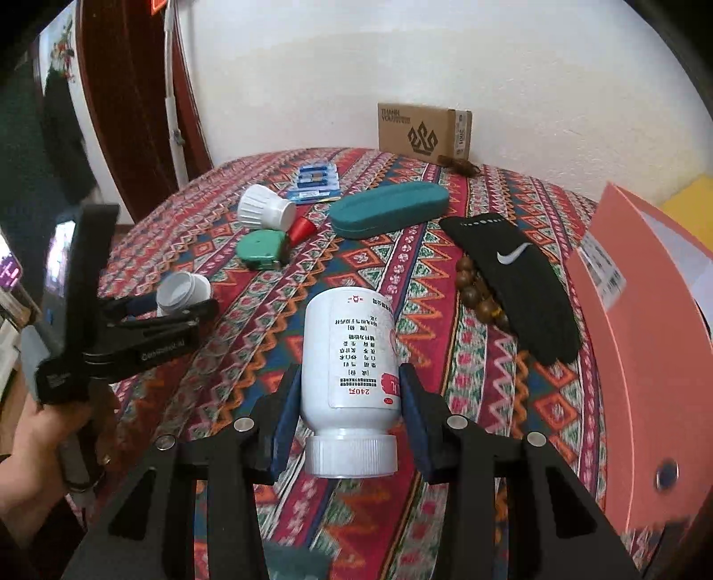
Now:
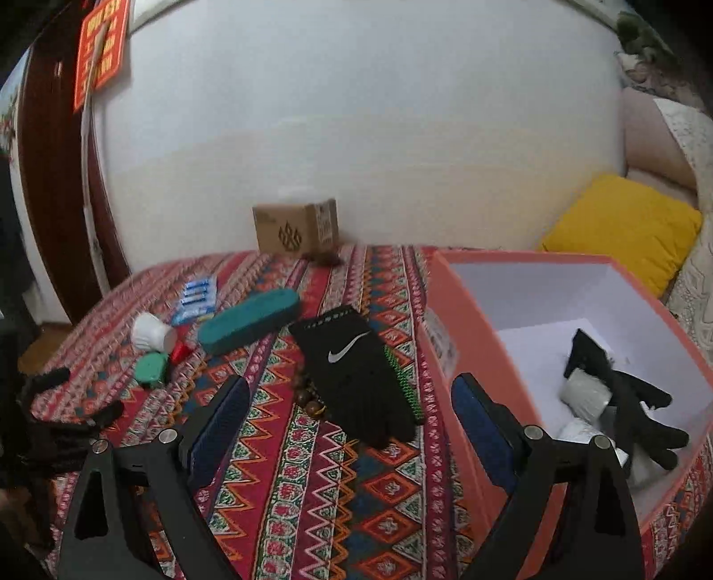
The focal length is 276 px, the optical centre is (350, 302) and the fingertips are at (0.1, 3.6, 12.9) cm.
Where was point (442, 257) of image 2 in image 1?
[615, 186]
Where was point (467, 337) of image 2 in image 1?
[640, 269]
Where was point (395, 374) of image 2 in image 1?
[563, 290]
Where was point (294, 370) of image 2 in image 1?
[455, 265]
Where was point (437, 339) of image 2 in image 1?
[595, 267]
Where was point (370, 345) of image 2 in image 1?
[537, 256]
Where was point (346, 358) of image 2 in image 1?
[518, 261]
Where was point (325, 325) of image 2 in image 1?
[484, 226]
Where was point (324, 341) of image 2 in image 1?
[487, 241]
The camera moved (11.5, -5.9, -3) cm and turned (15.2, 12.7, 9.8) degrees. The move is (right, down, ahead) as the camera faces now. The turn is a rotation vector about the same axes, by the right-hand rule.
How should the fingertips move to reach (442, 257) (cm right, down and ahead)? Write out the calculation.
Same point in image 1: (615, 186)
Lens distortion: too large to triangulate
Depth by eye ≈ 27.9 cm
Right of the camera ≈ 9.7 cm
Down from the camera ≈ -4.8 cm
Offset = (right, down, depth) − fingertips = (9.7, -4.8, 27.9) − (0.1, 3.6, 12.9) = (9.6, -8.4, 15.0) cm
Between the fingers? no
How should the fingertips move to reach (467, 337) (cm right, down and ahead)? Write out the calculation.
Same point in image 1: (640, 269)
Lens distortion: too large to triangulate
Depth by eye ≈ 22.1 cm
Right of the camera ≈ 10.1 cm
Down from the camera ≈ 3.1 cm
Offset = (right, down, depth) − fingertips = (10.1, 3.1, 22.1) − (0.1, 3.6, 12.9) = (10.0, -0.5, 9.2) cm
Between the fingers? no
